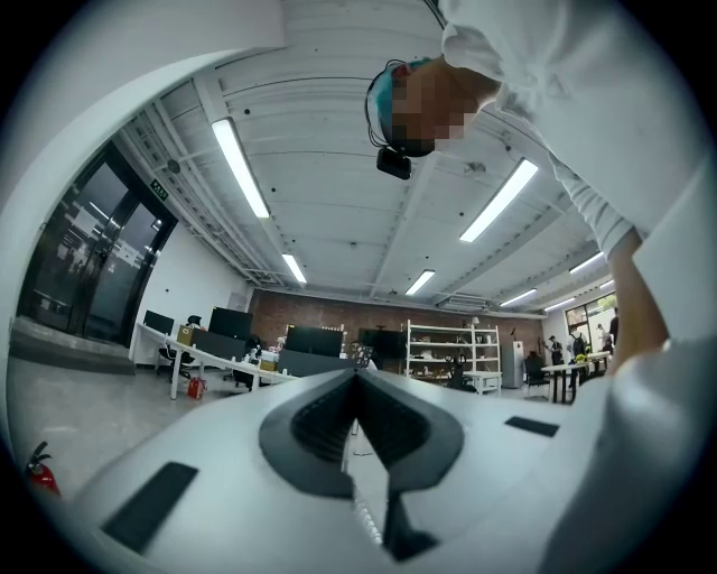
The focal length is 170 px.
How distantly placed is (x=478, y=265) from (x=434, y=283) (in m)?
1.18

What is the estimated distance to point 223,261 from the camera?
125.10 inches

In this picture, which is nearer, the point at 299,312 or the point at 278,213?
the point at 278,213

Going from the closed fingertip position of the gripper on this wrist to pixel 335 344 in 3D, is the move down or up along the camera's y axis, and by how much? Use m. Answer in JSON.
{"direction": "down", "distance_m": 0.538}

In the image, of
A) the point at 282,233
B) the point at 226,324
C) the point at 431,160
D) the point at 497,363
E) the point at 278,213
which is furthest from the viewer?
the point at 497,363

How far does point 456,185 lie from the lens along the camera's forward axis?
60.82 inches

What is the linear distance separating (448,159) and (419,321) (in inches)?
156.01

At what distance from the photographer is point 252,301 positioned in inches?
167.10

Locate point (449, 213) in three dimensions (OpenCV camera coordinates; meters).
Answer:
(1.198, -0.967, 1.942)

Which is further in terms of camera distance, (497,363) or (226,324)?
(497,363)

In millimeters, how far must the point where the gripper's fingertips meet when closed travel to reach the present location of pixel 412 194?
1875

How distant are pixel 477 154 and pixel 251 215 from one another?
2.99 meters

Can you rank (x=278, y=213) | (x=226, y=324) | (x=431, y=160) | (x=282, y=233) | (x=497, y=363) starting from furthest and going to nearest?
(x=497, y=363)
(x=282, y=233)
(x=278, y=213)
(x=226, y=324)
(x=431, y=160)

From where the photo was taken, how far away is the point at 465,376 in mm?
2778

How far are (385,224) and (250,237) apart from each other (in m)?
2.44

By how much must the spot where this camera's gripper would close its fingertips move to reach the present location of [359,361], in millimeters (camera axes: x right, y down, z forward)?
(6, 771, 1683)

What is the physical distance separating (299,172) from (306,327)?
5.629 feet

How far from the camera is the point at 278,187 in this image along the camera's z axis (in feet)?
5.93

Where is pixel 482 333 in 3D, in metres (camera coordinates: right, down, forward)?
(3.611, 1.333, 4.176)

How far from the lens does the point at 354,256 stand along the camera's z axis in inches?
125.83

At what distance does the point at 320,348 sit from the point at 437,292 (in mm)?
3554

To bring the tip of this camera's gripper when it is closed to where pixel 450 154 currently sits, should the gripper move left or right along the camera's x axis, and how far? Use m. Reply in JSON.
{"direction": "right", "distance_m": 0.792}

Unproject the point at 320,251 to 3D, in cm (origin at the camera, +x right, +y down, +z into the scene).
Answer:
(-70.1, -68.7, 314.3)

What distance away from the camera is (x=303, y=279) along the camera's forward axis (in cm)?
352.8

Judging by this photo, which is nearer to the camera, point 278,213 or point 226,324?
point 226,324

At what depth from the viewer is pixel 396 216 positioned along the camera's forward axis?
215.3 centimetres

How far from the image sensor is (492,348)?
4104 mm
